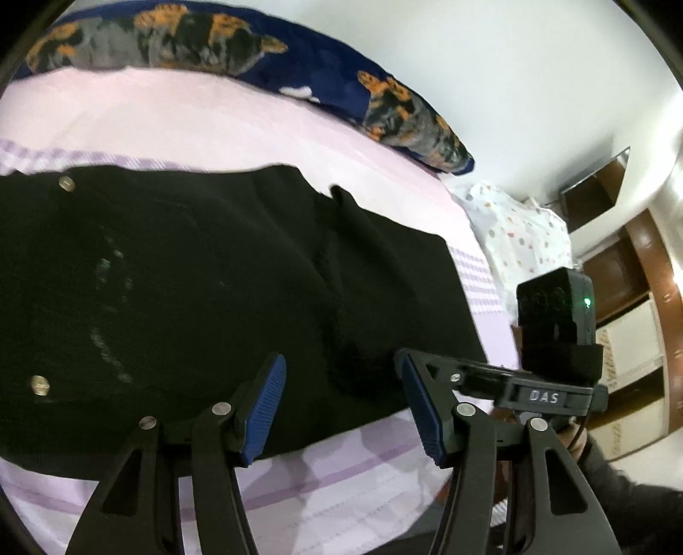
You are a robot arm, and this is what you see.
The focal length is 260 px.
Does this frame include the black pants? Reply YES or NO.
YES
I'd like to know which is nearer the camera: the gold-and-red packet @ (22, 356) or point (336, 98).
I can't spot any gold-and-red packet.
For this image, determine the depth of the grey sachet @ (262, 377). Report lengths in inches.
I don't see a grey sachet.
